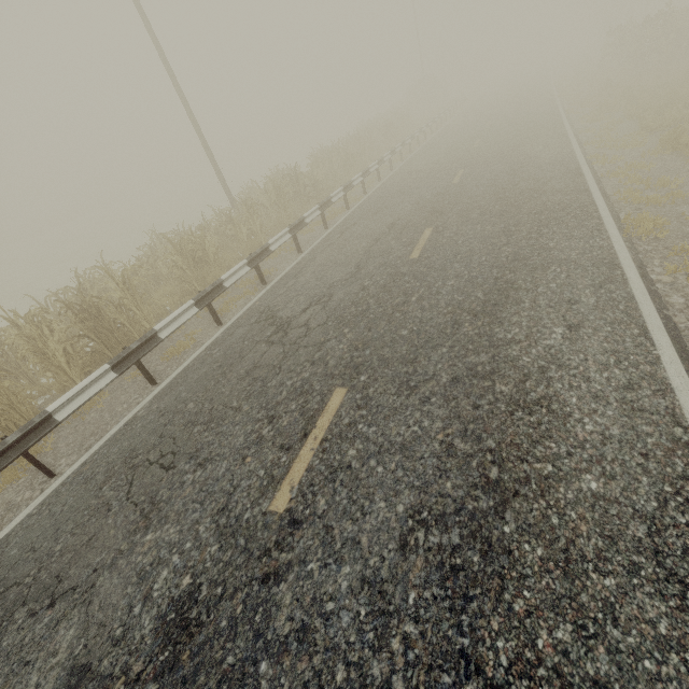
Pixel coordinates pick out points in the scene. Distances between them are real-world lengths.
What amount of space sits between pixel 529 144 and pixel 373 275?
432 inches

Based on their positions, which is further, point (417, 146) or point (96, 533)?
point (417, 146)

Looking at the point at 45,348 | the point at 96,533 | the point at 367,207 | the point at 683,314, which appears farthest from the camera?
the point at 367,207

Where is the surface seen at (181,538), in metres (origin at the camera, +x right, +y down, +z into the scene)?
(-1.65, 1.97, 3.49)

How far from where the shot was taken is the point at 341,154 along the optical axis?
16.7 metres

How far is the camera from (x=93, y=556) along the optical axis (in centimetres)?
363

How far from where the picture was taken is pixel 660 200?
23.0 feet

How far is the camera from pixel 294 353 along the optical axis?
573cm

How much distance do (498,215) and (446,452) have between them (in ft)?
22.6

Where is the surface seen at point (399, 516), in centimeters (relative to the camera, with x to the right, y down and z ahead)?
(50, 154, 310)

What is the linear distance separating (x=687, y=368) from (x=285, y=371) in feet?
16.1

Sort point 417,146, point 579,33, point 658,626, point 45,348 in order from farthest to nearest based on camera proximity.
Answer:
point 579,33, point 417,146, point 45,348, point 658,626

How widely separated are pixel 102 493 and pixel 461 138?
21530 mm

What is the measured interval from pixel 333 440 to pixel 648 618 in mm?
2813

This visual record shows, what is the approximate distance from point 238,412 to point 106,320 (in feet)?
15.6

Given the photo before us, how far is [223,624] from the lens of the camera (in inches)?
108

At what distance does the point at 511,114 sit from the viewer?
20.8 meters

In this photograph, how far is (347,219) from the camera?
1197 cm

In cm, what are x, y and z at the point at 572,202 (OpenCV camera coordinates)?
(525, -326, 794)

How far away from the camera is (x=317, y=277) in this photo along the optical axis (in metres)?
8.26

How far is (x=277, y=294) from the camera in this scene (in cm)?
815

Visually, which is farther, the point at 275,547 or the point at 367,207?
the point at 367,207
